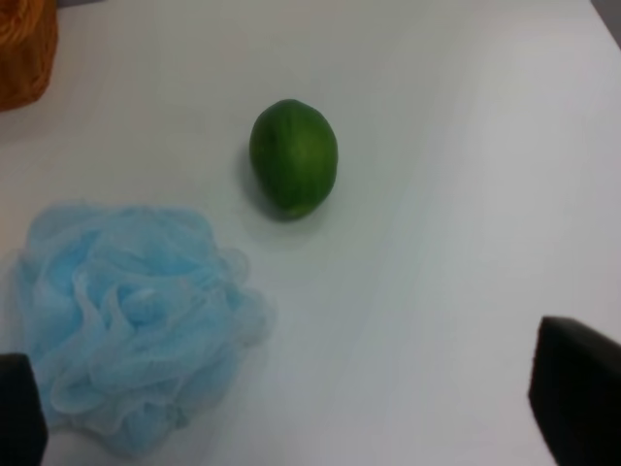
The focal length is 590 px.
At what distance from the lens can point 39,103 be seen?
1.111ft

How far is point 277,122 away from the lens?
11.88 inches

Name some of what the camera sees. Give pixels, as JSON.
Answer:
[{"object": "blue pouf", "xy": [137, 331]}]

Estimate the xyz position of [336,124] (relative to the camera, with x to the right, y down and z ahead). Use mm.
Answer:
(12, -68, 358)

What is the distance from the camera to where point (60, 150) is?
33.5 centimetres

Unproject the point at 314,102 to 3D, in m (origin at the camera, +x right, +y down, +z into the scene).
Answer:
(-0.001, -0.082, 0.359)

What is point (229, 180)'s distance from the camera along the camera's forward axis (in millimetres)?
343

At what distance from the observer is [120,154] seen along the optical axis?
0.34 metres

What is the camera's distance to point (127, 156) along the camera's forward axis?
1.113 ft

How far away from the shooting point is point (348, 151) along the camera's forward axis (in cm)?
35.5

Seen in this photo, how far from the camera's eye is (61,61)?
0.34 m
